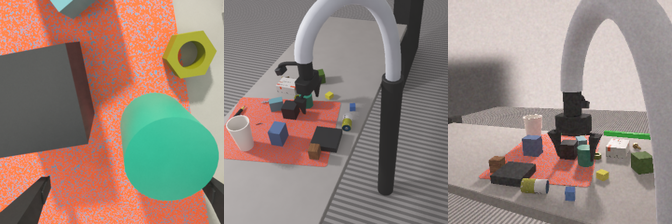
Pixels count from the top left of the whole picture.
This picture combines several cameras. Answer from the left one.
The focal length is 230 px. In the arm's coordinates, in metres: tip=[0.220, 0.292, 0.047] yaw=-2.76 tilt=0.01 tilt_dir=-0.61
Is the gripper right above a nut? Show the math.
Nut: at (201, 57)
Where the gripper would land: (123, 162)
Error right in the picture ≈ 0.047 m
Error up in the picture ≈ 0.078 m
Picture right, in the arm's axes = (cos(yaw), sin(yaw)) = (cos(-2.76), sin(-2.76)) = (-0.928, -0.372)
Picture up, in the arm's axes = (-sin(yaw), cos(yaw)) = (0.372, -0.928)
Move = error right · picture right + error up · picture up = 0.047 · (-0.928, -0.372) + 0.078 · (0.372, -0.928) = (-0.015, -0.090) m
New position = tip + move = (0.220, 0.292) + (-0.015, -0.090) = (0.205, 0.202) m
Distance to move = √((-0.015)² + (-0.090)²) = 0.091 m
Lined up (within 0.02 m)? 0.091 ≥ 0.02, so no
